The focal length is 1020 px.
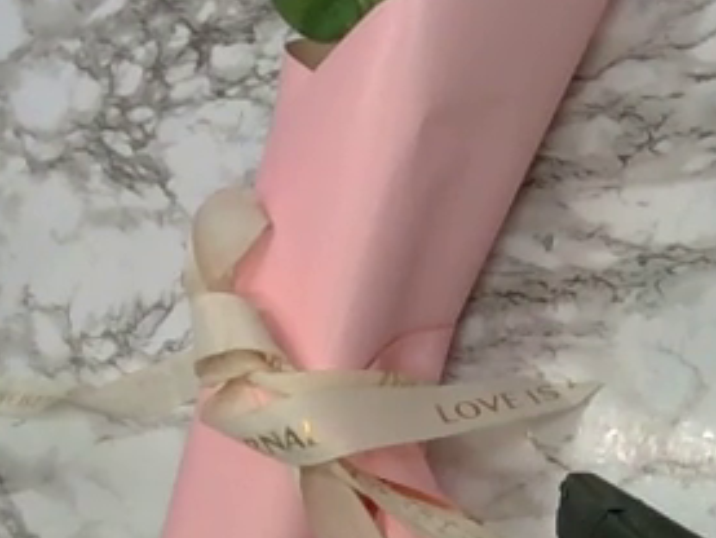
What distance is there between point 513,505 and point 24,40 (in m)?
0.527

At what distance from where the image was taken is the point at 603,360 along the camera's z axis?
380mm

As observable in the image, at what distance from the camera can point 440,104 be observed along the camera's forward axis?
1.224 feet

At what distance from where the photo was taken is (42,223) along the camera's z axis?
0.646 metres

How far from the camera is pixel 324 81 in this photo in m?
0.394

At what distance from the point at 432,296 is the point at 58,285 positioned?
306 mm

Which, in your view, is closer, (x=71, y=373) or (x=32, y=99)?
(x=71, y=373)

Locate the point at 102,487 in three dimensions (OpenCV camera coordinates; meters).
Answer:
(-0.138, 0.117, 0.532)

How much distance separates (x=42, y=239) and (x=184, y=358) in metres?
0.178

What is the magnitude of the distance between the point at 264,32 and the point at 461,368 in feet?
0.797

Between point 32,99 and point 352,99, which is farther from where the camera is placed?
point 32,99

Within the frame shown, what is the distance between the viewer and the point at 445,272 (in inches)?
15.55

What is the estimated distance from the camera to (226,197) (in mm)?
406

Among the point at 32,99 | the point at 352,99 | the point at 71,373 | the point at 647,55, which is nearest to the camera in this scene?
the point at 352,99

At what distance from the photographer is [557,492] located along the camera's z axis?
0.374 m

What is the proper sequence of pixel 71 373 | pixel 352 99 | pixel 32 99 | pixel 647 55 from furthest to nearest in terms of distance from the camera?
pixel 32 99, pixel 71 373, pixel 647 55, pixel 352 99

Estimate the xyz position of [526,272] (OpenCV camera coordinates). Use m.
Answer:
(0.067, 0.002, 0.413)

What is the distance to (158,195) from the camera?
580mm

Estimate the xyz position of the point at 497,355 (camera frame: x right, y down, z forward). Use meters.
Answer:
(0.055, 0.035, 0.408)

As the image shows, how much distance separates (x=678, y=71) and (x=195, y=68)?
293 mm

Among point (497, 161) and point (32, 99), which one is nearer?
point (497, 161)

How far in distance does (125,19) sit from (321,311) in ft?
1.179

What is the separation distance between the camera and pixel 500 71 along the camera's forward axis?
1.254ft
